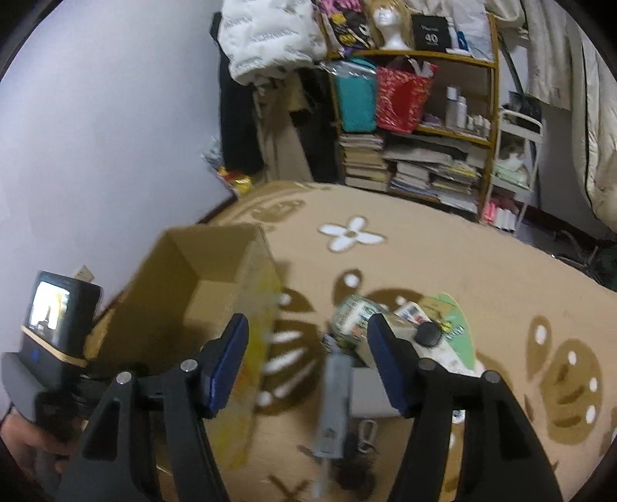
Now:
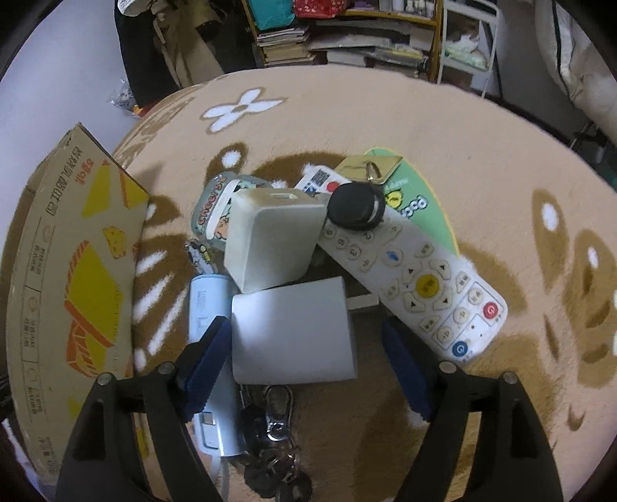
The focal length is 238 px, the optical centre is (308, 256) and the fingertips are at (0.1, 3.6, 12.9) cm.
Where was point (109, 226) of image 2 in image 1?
[265, 305]
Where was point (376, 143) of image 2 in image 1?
[441, 289]
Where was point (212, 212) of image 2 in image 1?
[348, 318]
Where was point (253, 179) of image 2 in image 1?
[370, 302]
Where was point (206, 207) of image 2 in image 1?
[344, 314]
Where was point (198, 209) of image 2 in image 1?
[337, 314]
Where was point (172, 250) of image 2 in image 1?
[306, 332]
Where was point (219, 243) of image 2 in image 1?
[353, 339]
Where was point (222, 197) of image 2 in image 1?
[355, 311]
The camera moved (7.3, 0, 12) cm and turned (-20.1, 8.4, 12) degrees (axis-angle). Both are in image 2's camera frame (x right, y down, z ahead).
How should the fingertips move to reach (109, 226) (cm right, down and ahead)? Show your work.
In image 1: (265, 305)
Lens distortion: too large to triangulate
Estimated depth ≈ 13.5 cm
Right of the camera ≈ -15.4 cm
Down from the camera ≈ -2.3 cm
Offset = (right, down, depth) − fingertips = (-15.4, -2.3, 13.5) − (0.1, 3.6, 12.9) = (-15.5, -5.9, 0.6) cm
Between the fingers? no
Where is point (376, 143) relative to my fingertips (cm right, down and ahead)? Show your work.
In image 1: (441, 289)
Lens distortion: too large to triangulate
Estimated depth ≈ 17.7 cm
Right of the camera ≈ 5.6 cm
Down from the camera ≈ -9.4 cm
Offset = (right, down, depth) − fingertips = (5.6, -9.4, 17.7) − (0.1, 3.6, 12.9) = (5.5, -13.0, 4.8) cm
Between the fingers? no
